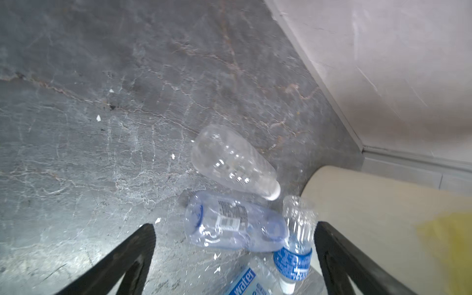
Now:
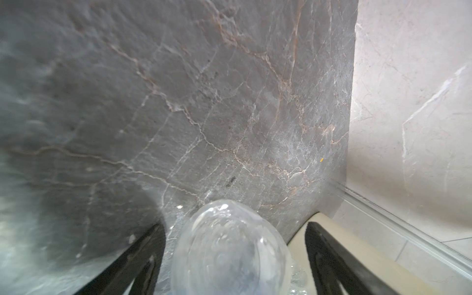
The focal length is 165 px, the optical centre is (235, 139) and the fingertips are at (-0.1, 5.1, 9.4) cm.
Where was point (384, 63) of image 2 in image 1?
[313, 28]
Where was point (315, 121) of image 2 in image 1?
[272, 83]
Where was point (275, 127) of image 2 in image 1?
[238, 91]
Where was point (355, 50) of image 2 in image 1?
[290, 28]
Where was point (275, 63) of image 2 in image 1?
[220, 56]
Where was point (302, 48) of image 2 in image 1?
[236, 43]
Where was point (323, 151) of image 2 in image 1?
[296, 106]
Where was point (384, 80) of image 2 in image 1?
[321, 39]
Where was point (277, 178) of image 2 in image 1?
[257, 127]
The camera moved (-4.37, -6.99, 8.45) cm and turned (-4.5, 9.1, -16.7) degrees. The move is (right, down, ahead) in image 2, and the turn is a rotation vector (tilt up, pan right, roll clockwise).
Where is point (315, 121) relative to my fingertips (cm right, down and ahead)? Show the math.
Match in image 1: (272, 83)
Lens distortion: small
With the camera's turn undone = (272, 83) rotated by (4.5, -9.1, 16.7) degrees = (262, 80)
Disparity in x = 262 - 315 = -53 px
Pixels from centre = 262 - 235 = 27 px
Depth = (focal length × move right - pixels from centre × move ahead) / disparity = (165 × (-4.37) - 27 × 8.45) / (-53) = (-721.05 - 228.15) / (-53) = -949.2 / (-53) = 17.9 cm
Right of the camera = (x - centre x) × depth / focal length = (315 - 235) × 17.9 / 165 = 8.7 cm
Down from the camera = (y - centre y) × depth / focal length = (121 - 139) × 17.9 / 165 = -2.0 cm
Offset = (right, down, depth) - fingertips = (8.7, -2.0, 17.9) - (-0.1, 5.1, 9.4) = (8.8, -7.1, 8.5) cm
Would the fingertips close on that exact spot? no
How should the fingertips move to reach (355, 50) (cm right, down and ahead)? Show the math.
Match in image 1: (290, 28)
Lens distortion: small
With the camera's turn undone = (290, 28) rotated by (4.5, -9.1, 16.7) degrees = (295, 32)
Disparity in x = 295 - 355 = -60 px
Pixels from centre = 295 - 235 = 60 px
Depth = (focal length × move right - pixels from centre × move ahead) / disparity = (165 × (-4.37) - 60 × 8.45) / (-60) = (-721.05 - 507) / (-60) = -1228.05 / (-60) = 20.5 cm
Right of the camera ≈ 14.9 cm
Down from the camera ≈ -10.4 cm
Offset = (right, down, depth) - fingertips = (14.9, -10.4, 20.5) - (-0.1, 5.1, 9.4) = (15.0, -15.5, 11.1) cm
Would the fingertips close on that exact spot? no
